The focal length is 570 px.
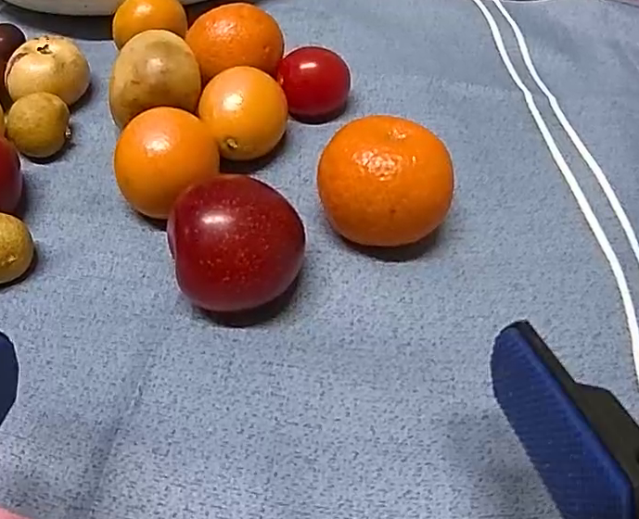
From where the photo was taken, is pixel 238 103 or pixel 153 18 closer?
pixel 238 103

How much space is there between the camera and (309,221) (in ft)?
0.659

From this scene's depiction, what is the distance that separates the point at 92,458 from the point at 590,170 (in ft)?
0.697

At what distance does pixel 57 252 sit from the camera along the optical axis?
0.185m

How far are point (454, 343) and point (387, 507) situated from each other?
0.185 feet

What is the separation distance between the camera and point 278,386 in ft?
0.515

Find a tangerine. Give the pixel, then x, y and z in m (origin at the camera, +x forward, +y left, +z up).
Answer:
[386,180], at (0.171, -0.020, 0.024)

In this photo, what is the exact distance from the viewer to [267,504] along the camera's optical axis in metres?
0.132

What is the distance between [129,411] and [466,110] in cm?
18.8

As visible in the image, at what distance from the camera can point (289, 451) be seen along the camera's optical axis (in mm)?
143

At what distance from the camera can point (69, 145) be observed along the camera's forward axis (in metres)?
0.221

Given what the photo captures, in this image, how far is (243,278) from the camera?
0.514 feet

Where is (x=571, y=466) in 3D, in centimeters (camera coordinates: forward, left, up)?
(8.1, -4.1, -3.4)

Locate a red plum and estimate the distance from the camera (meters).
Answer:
(235, 245), 0.154 meters

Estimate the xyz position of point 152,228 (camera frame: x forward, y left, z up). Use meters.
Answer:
(0.194, 0.058, 0.010)

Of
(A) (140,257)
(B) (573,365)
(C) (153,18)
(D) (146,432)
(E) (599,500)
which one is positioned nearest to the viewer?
(E) (599,500)

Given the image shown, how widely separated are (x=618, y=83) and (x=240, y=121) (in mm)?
205

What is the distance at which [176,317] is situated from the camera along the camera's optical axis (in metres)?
0.173

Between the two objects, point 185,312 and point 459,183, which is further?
point 459,183
